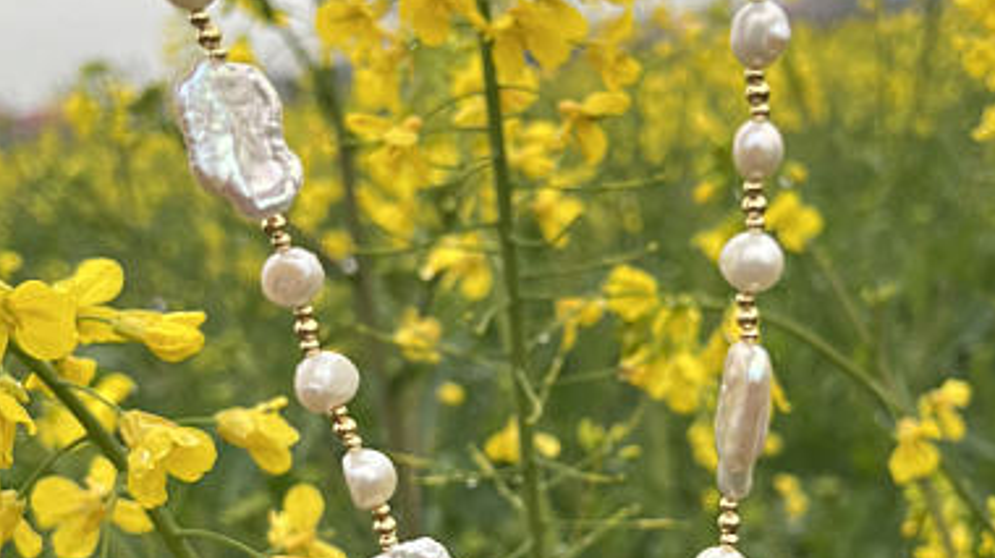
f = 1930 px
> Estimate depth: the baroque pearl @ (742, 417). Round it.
Around 27 centimeters.
